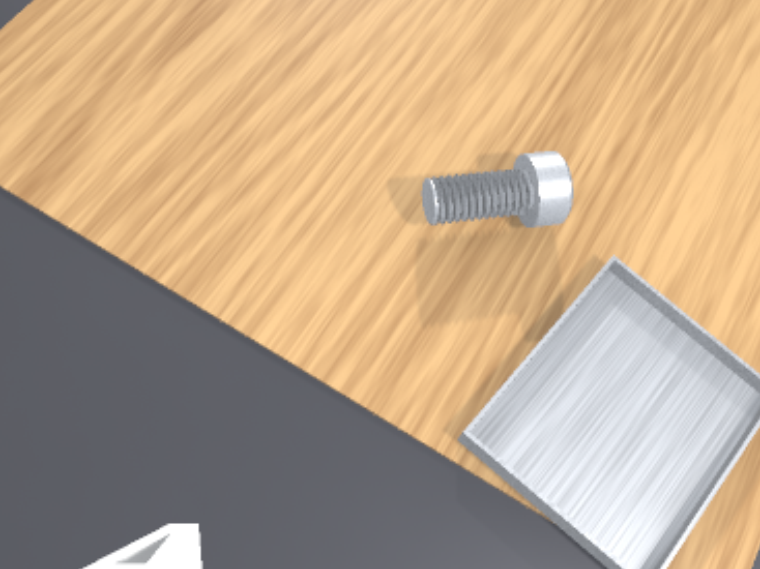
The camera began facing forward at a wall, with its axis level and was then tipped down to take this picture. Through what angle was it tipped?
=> approx. 64°
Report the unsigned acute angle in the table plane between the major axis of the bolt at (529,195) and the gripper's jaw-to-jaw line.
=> approx. 15°
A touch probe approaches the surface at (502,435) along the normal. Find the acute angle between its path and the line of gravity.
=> approx. 0°
